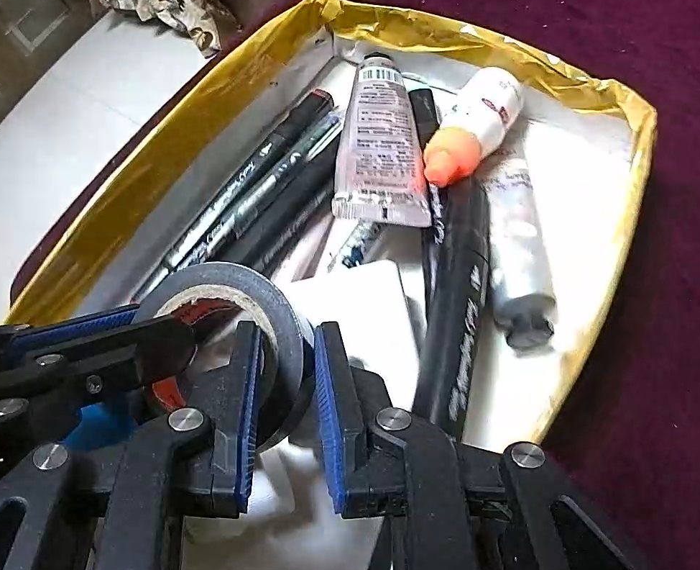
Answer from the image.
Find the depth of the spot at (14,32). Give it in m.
1.746 m
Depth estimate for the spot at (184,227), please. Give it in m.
0.206 m
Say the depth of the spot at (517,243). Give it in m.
0.148 m
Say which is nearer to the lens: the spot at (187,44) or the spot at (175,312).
the spot at (175,312)
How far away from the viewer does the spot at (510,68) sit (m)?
0.167 m
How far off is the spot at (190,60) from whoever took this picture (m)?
1.521 m
